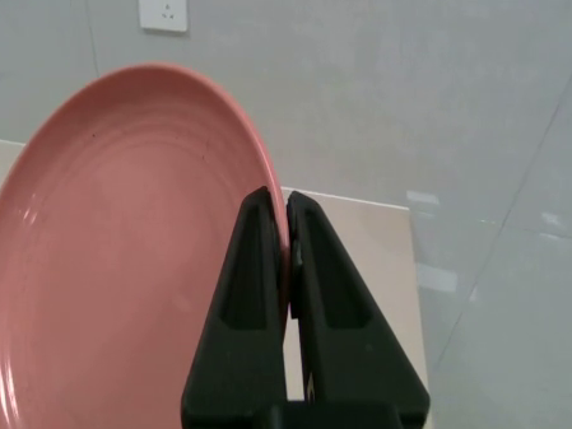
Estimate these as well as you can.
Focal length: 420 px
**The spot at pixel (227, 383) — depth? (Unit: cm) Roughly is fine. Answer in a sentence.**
The spot at pixel (227, 383) is at a depth of 7 centimetres.

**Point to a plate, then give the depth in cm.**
(112, 252), 17 centimetres

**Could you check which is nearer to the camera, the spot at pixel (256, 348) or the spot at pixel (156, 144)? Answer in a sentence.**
Looking at the spot at pixel (256, 348) and the spot at pixel (156, 144), what sits nearer the lens is the spot at pixel (256, 348).

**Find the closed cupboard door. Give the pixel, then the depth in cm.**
This photo doesn't show any closed cupboard door.

